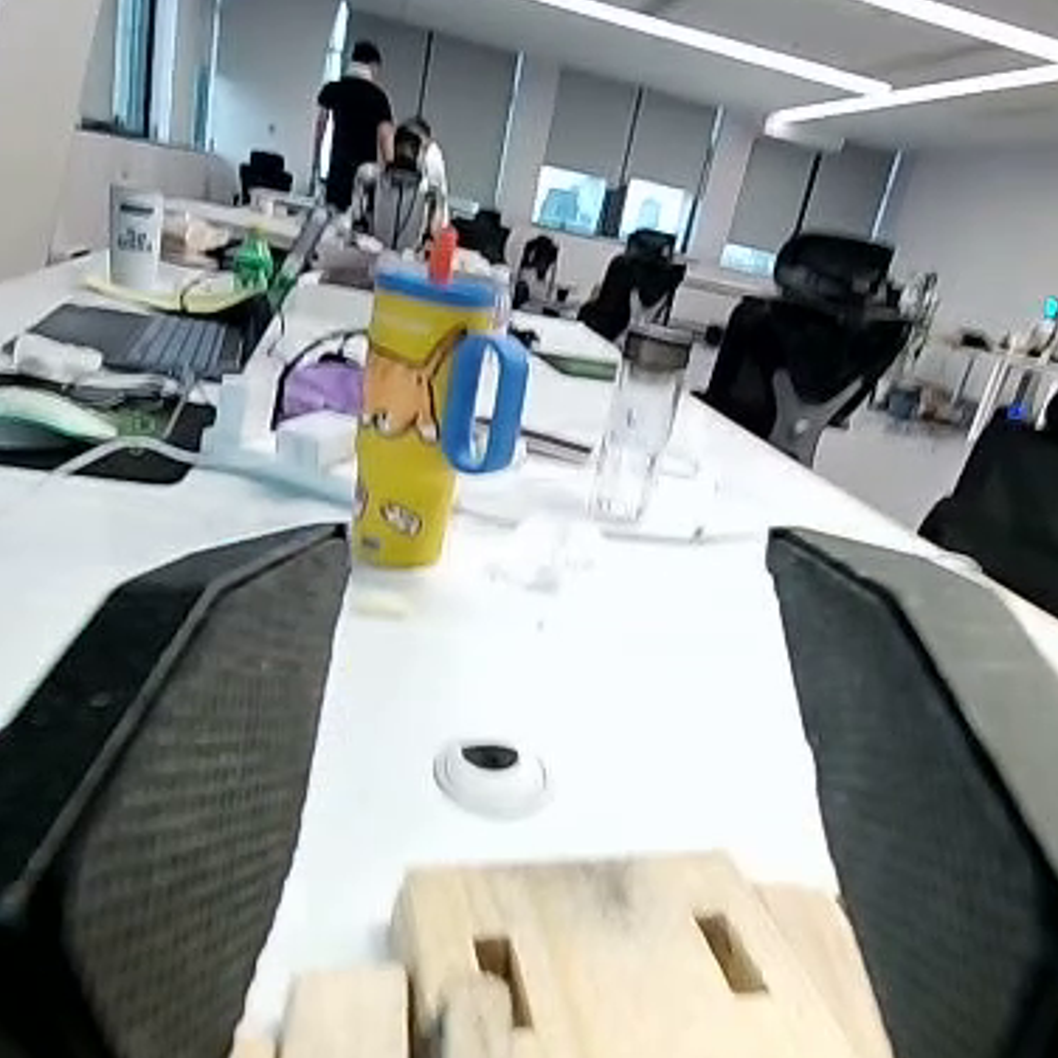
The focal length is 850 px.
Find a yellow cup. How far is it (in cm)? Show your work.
Location: (434, 344)
Opposite edges: (425, 565), (456, 280)
Size in the image = √((456 − 425)² + (565 − 280)²) = 287 px
Actual size ≈ 20.7 cm
Depth = focal length × actual size / size in the image = 850 × 20.7 / 287 = 61.3 cm
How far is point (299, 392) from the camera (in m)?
0.80
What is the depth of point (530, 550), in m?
0.68
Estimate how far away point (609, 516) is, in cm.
81.6
